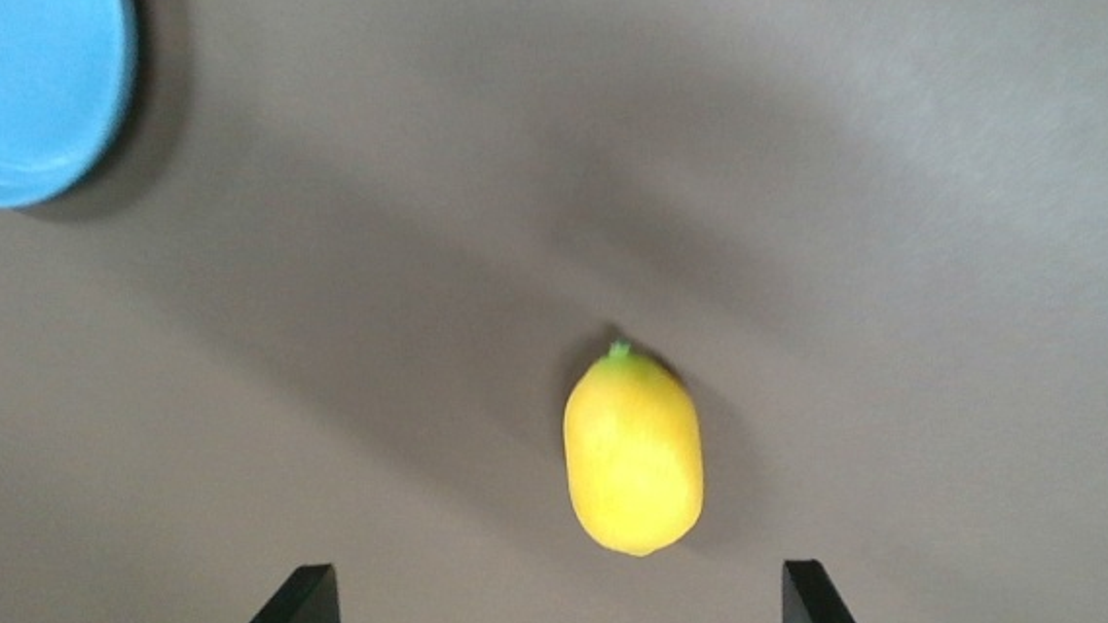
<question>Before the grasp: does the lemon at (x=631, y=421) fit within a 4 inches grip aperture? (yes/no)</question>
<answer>Yes</answer>
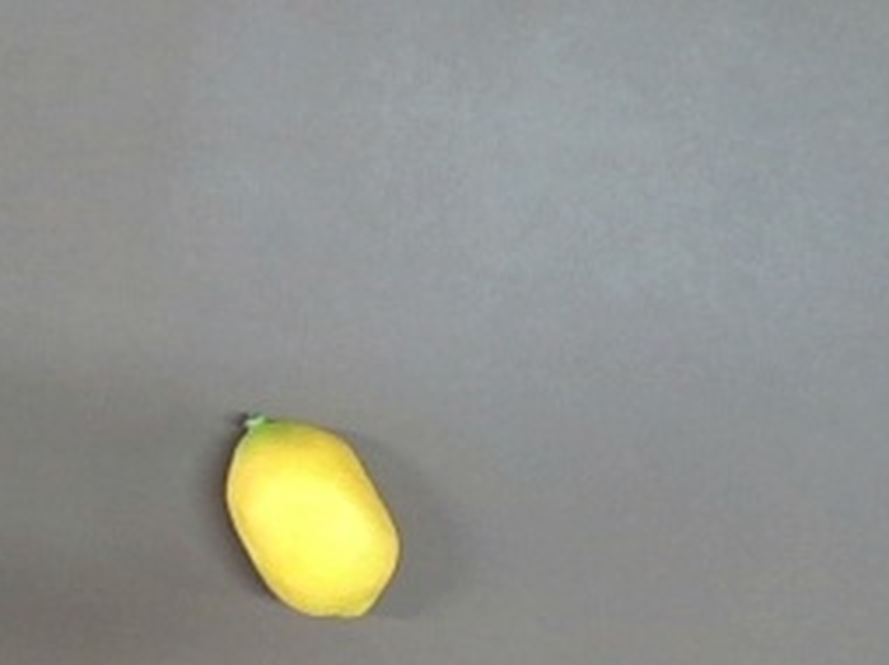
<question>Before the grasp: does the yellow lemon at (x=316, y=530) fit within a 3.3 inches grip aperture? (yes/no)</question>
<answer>Yes</answer>
